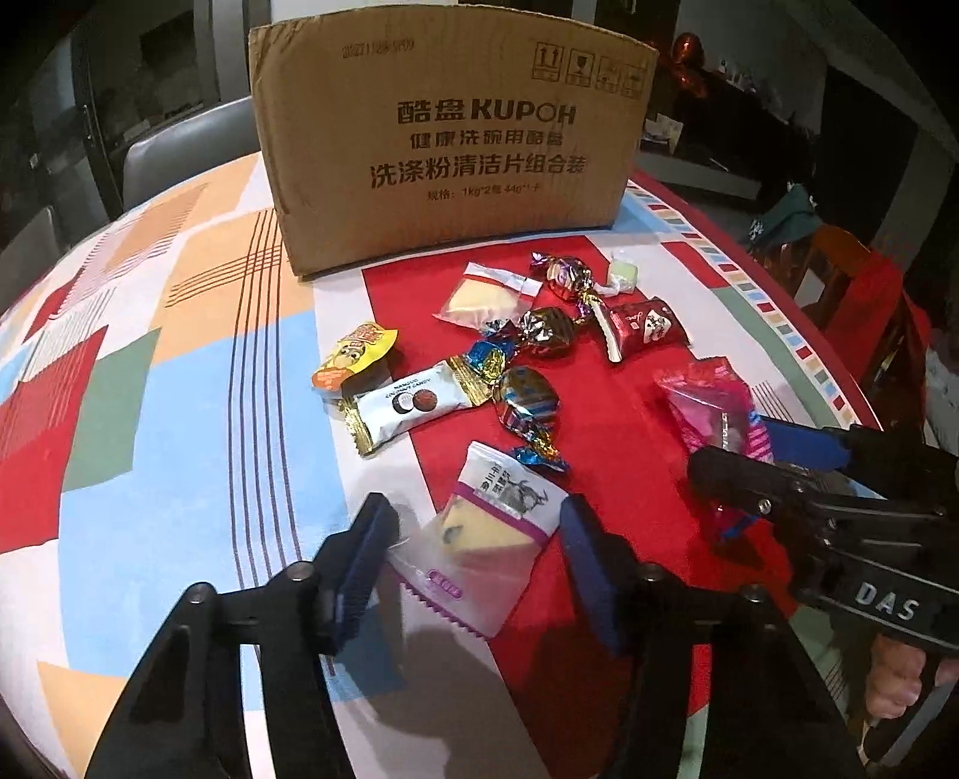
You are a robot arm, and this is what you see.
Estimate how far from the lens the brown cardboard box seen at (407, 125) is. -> 0.139 m.
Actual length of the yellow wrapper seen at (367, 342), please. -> 0.037 m.
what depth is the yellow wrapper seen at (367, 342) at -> 0.143 m.
